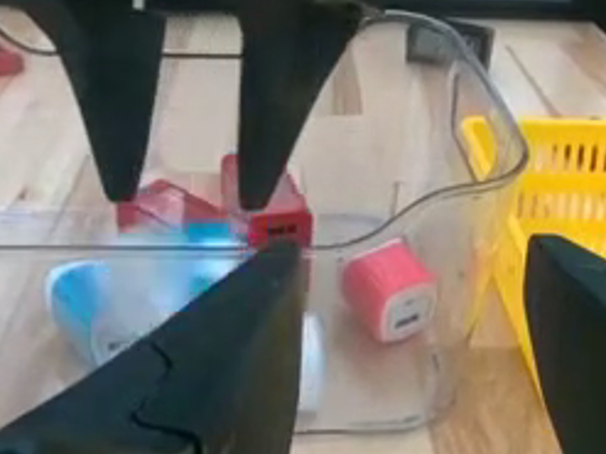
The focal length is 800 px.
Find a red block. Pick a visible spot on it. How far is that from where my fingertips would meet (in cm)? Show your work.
Where the fingertips would meet: at (424, 273), depth ≈ 11.0 cm
Red block: at (168, 207), depth ≈ 33.0 cm
Forward = object depth − fingertip depth = 33.0 − 11.0 = 22.0 cm
Right of the fingertips ≈ -8.6 cm
Down from the fingertips ≈ 1.1 cm
Distance = √(forward² + right² + down²) = √(22.0² + (-8.6)² + 1.1²) = 23.6 cm
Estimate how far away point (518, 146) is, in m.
0.263
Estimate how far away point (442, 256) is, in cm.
25.2
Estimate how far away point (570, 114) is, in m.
0.570
